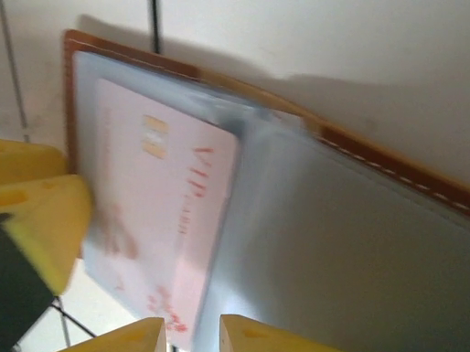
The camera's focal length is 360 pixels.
Centering the tool tip on the credit card at (158, 216) calls for a sideways translation of 11 millimetres to the left.
The z-distance from the camera to the credit card at (158, 216) is 119 millimetres.
